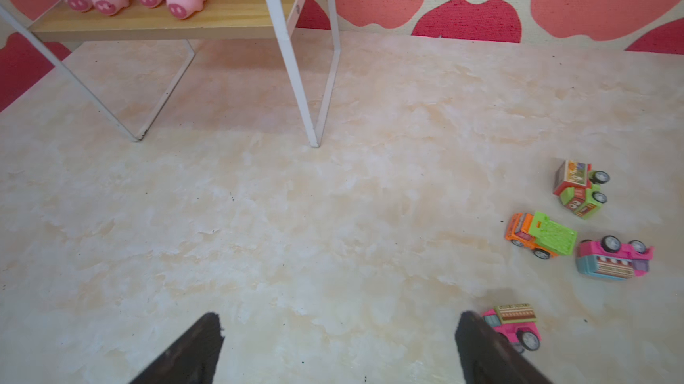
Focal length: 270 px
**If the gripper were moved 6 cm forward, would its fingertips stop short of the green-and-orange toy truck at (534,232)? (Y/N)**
Y.

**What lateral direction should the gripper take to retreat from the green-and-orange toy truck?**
Left.

